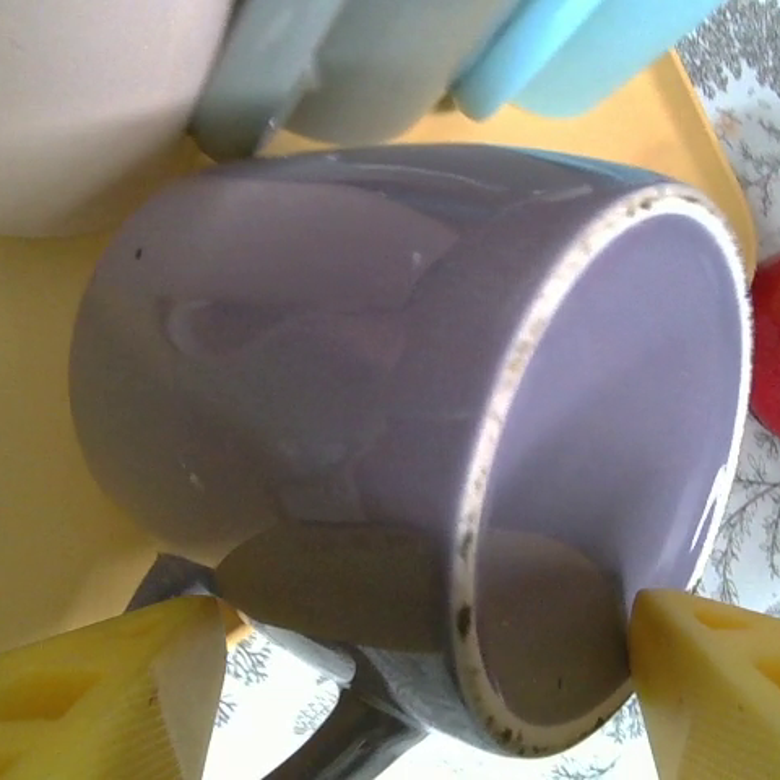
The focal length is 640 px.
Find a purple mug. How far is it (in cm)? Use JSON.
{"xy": [428, 385], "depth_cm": 6.4}
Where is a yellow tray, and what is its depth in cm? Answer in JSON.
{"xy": [8, 551], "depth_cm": 12.9}
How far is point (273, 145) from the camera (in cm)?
17.0
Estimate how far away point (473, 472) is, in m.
0.060
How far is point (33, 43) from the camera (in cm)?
9.2
